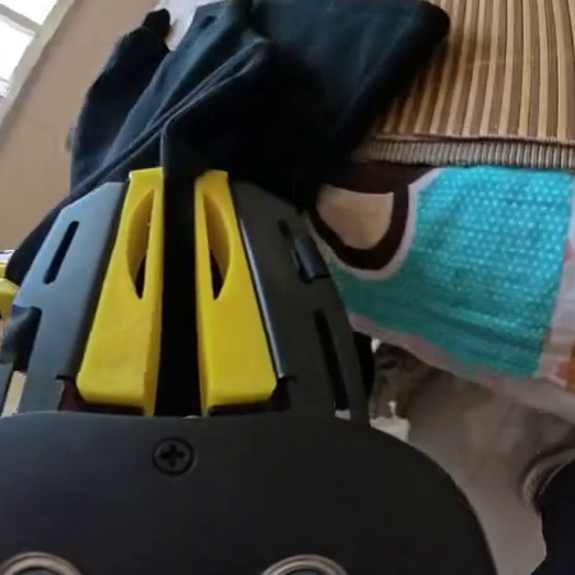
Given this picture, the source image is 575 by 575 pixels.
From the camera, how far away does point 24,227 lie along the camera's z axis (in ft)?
4.46

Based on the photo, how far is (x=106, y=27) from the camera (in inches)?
47.64

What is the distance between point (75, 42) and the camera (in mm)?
1165

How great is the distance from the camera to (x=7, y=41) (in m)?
1.06

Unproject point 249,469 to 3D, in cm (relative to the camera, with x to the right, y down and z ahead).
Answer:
(-0.4, 2.9, 5.4)

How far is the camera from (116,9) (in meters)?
1.20

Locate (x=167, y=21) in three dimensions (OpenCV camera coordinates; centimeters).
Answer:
(-26.4, -65.2, 66.6)

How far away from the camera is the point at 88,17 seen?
45.12 inches

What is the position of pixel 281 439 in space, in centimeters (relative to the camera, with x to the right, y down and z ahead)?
(0.0, 2.5, 5.8)

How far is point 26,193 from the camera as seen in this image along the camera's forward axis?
131.0cm

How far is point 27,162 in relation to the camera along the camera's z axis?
4.139 feet

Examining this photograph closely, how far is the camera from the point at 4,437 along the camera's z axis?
44 mm
